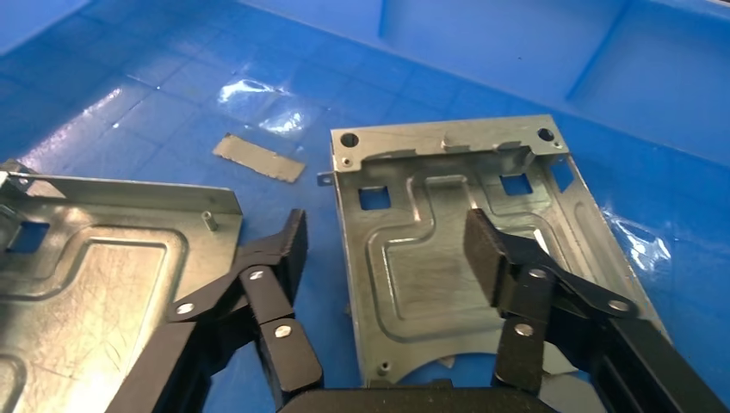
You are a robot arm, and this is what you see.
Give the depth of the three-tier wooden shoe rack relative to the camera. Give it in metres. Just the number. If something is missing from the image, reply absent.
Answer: absent
Locate the flat grey strip with one point. If something is missing from the image, reply absent.
Answer: x=257, y=157
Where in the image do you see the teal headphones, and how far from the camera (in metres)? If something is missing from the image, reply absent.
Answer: absent
What depth would a depth sensor at the camera report for the silvery stamped plate at x=414, y=259? Give it in metres. Just the number. If something is missing from the image, reply absent.
Answer: 0.183
